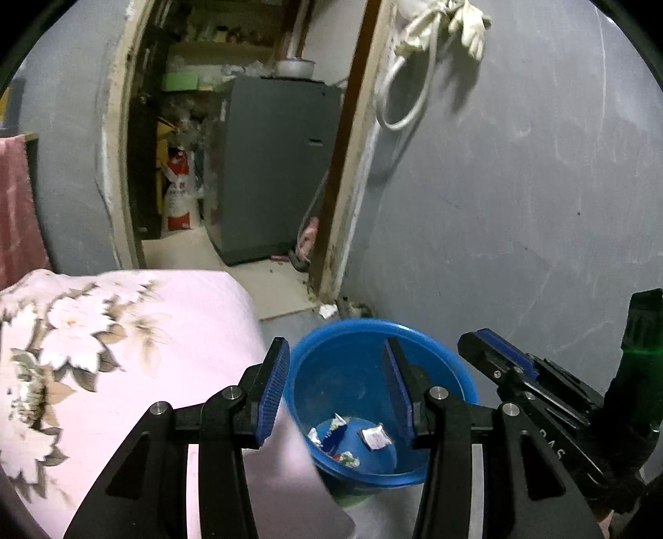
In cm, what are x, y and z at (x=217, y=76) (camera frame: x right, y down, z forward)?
(-81.8, -143.4, 122.7)

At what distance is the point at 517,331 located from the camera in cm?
51.9

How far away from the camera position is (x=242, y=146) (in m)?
0.844

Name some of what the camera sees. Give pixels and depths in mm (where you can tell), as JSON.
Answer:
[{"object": "round blue plastic basin", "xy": [375, 364]}, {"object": "pink flower-printed bedding", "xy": [104, 339]}, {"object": "grey plastered wall", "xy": [518, 199], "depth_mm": 468}, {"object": "small white crumpled scrap", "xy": [328, 309], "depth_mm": 1012}]

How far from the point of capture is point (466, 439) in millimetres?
52

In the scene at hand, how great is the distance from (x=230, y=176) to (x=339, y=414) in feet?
2.978

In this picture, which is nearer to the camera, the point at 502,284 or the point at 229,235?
the point at 502,284

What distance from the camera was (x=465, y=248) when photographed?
62.7 cm

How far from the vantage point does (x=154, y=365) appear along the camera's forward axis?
16.0 cm

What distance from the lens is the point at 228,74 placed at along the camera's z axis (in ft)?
4.145

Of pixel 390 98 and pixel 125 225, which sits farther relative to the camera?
pixel 390 98

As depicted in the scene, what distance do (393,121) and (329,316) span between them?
749 mm

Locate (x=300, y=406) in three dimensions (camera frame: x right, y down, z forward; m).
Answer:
(-0.055, 0.212, 0.385)

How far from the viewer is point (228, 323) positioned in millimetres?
232

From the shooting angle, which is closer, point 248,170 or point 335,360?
point 335,360

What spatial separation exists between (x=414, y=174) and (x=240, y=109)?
67.3 cm

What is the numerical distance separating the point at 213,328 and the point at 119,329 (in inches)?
3.76

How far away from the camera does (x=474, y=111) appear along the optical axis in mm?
492
